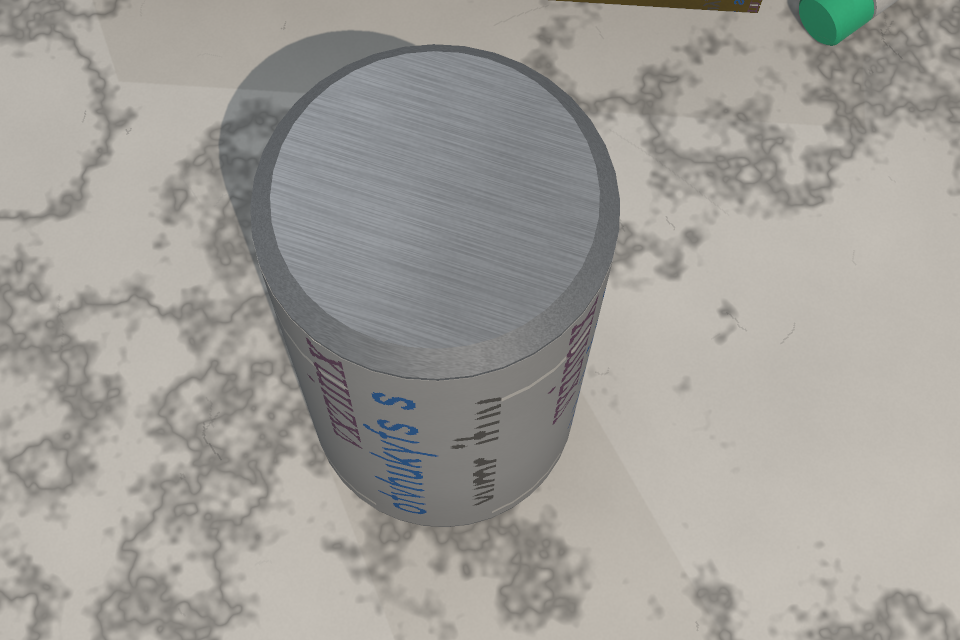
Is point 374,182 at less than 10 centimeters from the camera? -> No
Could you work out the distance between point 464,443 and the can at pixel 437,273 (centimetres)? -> Estimated: 4.8 centimeters.
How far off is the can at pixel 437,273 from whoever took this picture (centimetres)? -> I'd say 24.0 centimeters.
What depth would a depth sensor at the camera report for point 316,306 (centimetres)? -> Approximately 23.8 centimeters.
